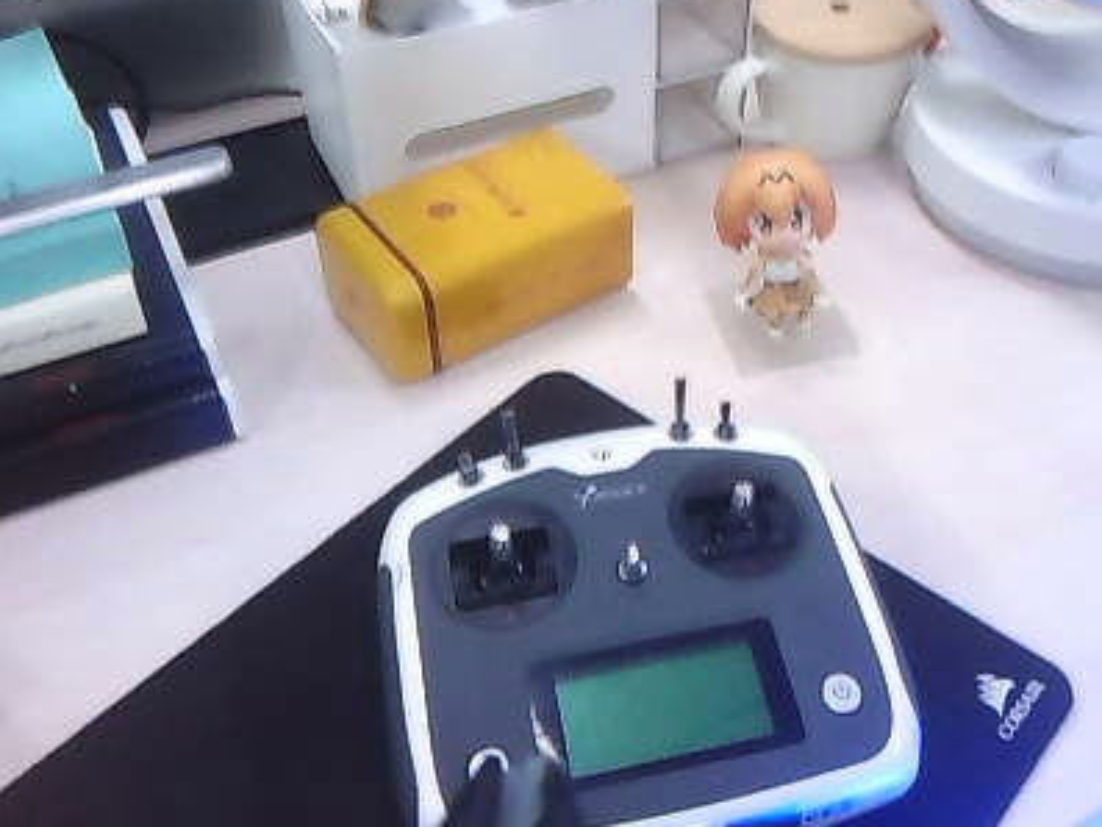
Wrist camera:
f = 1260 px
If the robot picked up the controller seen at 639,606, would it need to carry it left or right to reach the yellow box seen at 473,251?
left
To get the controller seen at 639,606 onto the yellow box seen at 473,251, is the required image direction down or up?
up
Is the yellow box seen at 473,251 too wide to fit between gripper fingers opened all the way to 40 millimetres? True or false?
True.
